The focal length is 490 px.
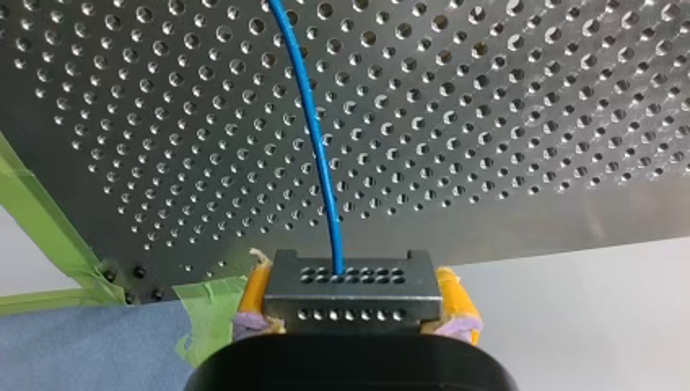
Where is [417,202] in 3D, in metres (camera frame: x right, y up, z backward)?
(0.051, 0.005, -0.357)

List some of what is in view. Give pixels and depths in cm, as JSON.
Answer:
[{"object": "connector", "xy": [352, 284], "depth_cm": 11.5}]

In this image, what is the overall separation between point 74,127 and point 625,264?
0.420 meters

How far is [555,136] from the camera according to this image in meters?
0.315

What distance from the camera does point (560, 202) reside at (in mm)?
351

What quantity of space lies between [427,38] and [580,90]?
9.9 cm

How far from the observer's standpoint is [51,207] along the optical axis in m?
0.376

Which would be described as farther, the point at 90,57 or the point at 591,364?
the point at 591,364

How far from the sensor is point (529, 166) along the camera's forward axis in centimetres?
33.2

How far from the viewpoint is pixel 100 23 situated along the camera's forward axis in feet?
0.922

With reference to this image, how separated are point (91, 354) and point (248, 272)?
26.3 cm

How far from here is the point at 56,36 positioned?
0.946ft

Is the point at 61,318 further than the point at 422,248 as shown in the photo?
Yes

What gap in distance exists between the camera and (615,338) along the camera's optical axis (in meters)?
0.458

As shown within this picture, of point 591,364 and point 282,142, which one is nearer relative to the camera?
point 282,142

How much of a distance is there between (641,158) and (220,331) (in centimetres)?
35.6

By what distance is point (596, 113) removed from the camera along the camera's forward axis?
0.996ft

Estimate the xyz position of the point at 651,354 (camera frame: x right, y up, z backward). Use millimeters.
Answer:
(299, -142, -482)
